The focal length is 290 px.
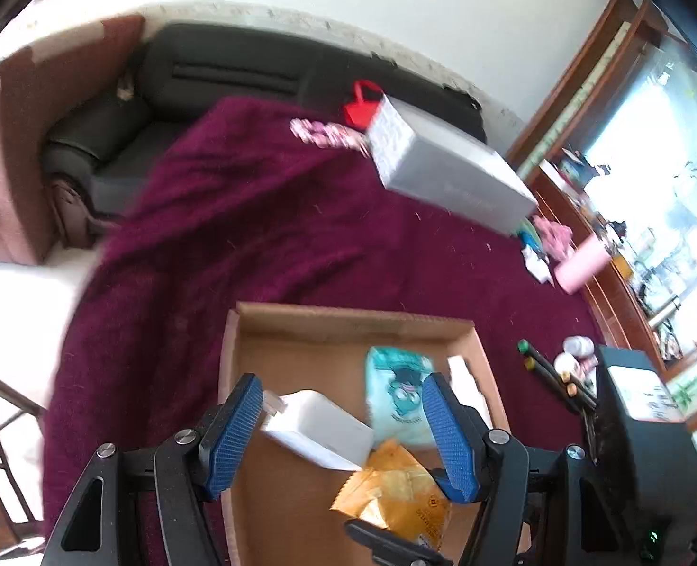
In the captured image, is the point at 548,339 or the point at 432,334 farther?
the point at 548,339

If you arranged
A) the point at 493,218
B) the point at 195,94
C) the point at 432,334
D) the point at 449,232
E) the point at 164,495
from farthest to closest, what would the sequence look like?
the point at 195,94 > the point at 493,218 > the point at 449,232 > the point at 432,334 > the point at 164,495

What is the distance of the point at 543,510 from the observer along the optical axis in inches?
1.99

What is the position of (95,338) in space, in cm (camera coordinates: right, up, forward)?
(-16.4, -3.2, 13.2)

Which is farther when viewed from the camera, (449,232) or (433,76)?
(433,76)

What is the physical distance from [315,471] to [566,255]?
0.690 meters

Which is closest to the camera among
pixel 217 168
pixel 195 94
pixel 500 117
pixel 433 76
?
pixel 217 168

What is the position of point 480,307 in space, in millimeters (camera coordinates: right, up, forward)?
(160, -27, 326)

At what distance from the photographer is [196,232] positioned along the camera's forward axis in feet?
0.687

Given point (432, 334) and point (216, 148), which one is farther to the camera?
point (216, 148)

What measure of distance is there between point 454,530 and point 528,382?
0.667 feet

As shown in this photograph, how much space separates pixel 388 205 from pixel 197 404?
315 mm

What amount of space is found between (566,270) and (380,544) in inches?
24.64

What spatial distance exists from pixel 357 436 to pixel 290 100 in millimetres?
1302

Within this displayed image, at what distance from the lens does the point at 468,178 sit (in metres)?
0.390

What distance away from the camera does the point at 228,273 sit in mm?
215

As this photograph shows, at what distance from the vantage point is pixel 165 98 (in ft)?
2.815

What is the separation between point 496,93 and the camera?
1304 millimetres

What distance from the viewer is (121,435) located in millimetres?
109

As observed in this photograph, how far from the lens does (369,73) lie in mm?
1076

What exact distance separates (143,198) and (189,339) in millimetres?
154

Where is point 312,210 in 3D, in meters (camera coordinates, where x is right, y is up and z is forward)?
(-0.038, 0.078, 0.304)

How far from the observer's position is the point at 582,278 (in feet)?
1.558
